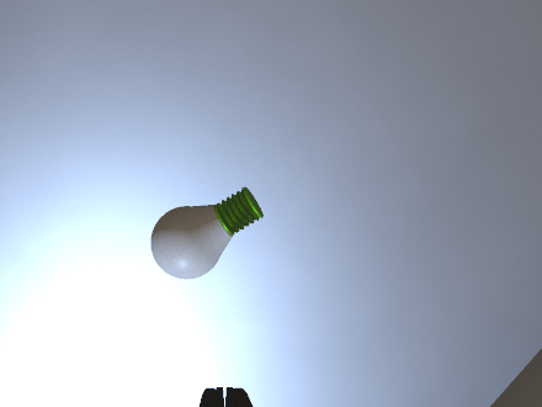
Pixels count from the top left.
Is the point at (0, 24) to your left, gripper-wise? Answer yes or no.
yes
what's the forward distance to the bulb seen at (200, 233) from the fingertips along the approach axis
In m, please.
around 0.046 metres
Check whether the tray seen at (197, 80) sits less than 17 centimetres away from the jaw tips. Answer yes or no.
yes
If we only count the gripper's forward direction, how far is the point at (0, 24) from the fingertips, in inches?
around 2.7 inches
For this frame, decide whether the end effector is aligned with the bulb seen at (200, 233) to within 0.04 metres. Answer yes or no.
yes
